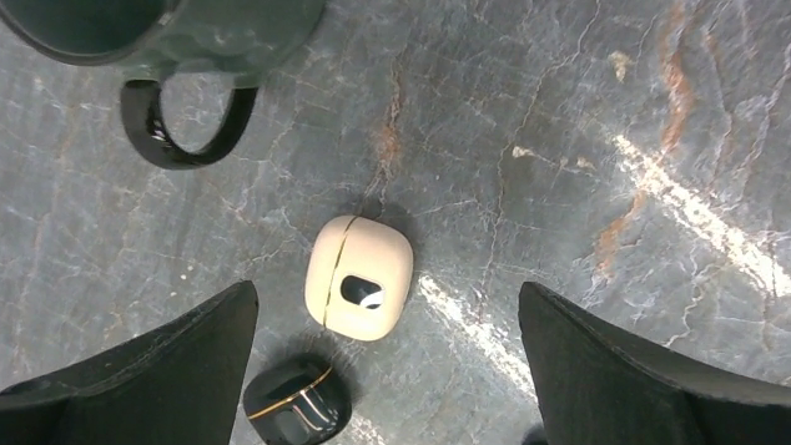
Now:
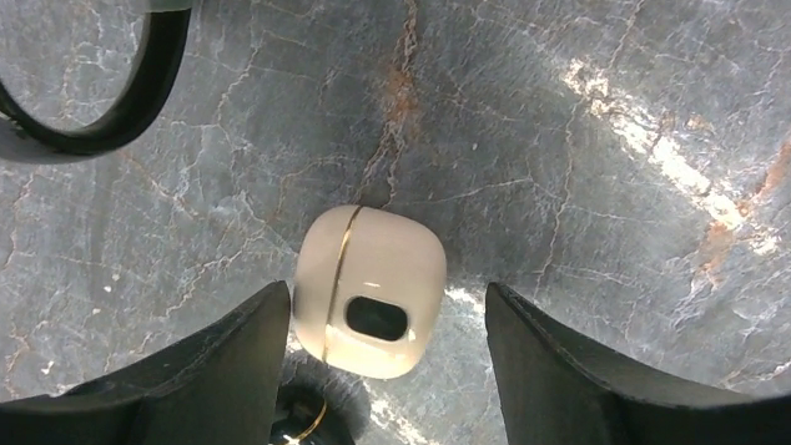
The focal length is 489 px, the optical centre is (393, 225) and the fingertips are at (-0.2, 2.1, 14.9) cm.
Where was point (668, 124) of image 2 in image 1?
[564, 163]
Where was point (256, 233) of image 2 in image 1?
[290, 236]
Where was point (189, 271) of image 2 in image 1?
[241, 264]
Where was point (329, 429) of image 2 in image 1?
[334, 388]
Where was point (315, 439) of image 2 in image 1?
[320, 393]
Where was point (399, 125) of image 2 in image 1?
[388, 162]
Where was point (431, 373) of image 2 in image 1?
[410, 347]
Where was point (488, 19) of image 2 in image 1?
[444, 94]
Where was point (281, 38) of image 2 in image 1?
[313, 104]
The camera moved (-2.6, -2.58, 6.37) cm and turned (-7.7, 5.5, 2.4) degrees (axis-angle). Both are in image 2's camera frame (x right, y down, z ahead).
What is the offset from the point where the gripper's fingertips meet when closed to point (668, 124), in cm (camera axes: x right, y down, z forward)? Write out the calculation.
In image 1: (564, 163)
Lens distortion: small
Corrected for the turn = (564, 163) rotated by (7.7, -5.5, -2.4) degrees = (513, 91)
Disparity in x = 513 − 668 = -155 px
Pixels from centre = 513 − 393 = 120 px
Depth = (focal length × move right − pixels from centre × move ahead) ÷ disparity = (489 × (-2.6) − 120 × 6.37) ÷ (-155) = (-1271.4 − 764.4) ÷ (-155) = -2035.8 ÷ (-155) = 13.1 cm
Right of the camera = (x − centre x) × depth ÷ focal length = (668 − 393) × 13.1 ÷ 489 = 7.4 cm
Down from the camera = (y − centre y) × depth ÷ focal length = (124 − 225) × 13.1 ÷ 489 = -2.7 cm
Offset = (right, down, depth) − fingertips = (7.4, -2.7, 13.1) − (-0.2, 2.1, 14.9) = (7.6, -4.8, -1.8) cm
Between the fingers? no
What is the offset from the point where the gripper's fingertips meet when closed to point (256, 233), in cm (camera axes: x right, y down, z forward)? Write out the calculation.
In image 1: (290, 236)
Lens distortion: small
Corrected for the turn = (290, 236) rotated by (7.7, -5.5, -2.4) degrees = (238, 175)
Disparity in y = 175 − 233 = -58 px
Pixels from centre = 175 − 225 = -50 px
Depth = (focal length × move down − pixels from centre × move ahead) ÷ disparity = (489 × (-2.58) − (-50) × 6.37) ÷ (-58) = (-1261.62 − (-318.5)) ÷ (-58) = -943.12 ÷ (-58) = 16.3 cm
Right of the camera = (x − centre x) × depth ÷ focal length = (256 − 393) × 16.3 ÷ 489 = -4.6 cm
Down from the camera = (y − centre y) × depth ÷ focal length = (233 − 225) × 16.3 ÷ 489 = 0.3 cm
Offset = (right, down, depth) − fingertips = (-4.6, 0.3, 16.3) − (-0.2, 2.1, 14.9) = (-4.4, -1.8, 1.4) cm
Between the fingers? no
